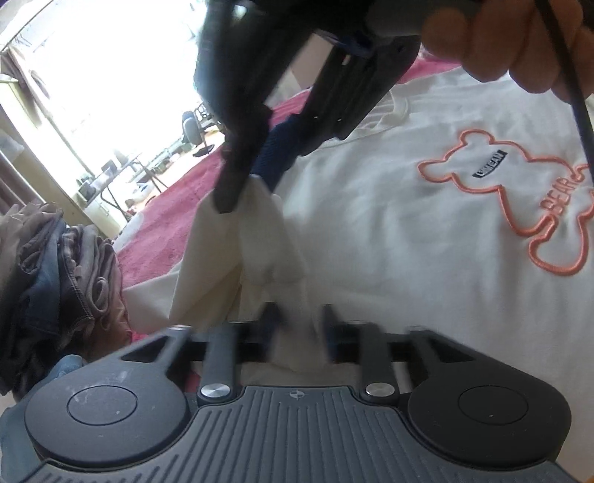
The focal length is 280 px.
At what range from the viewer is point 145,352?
0.246 ft

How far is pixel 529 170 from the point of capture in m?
0.17

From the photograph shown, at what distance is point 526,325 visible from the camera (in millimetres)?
111

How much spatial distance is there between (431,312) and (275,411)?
125mm

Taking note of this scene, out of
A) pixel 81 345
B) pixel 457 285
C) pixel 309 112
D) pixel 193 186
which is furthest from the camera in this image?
pixel 193 186

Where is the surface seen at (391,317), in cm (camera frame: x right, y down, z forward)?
(5.6, 4.3, 15.7)

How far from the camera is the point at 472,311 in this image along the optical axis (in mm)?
134

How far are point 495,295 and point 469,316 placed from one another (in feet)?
0.07

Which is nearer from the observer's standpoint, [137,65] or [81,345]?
[81,345]

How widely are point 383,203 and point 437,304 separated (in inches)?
4.19

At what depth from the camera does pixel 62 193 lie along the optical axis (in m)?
1.21

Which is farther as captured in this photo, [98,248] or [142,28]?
[142,28]

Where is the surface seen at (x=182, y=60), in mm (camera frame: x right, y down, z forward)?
(-1263, -1996, 2335)

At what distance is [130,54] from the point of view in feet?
6.57

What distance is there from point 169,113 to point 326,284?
3091mm

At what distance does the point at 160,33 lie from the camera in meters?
2.06

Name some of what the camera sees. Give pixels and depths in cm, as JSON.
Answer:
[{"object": "cream sweatshirt", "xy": [389, 223], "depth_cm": 20.8}]

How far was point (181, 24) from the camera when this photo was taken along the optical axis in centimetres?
212.1
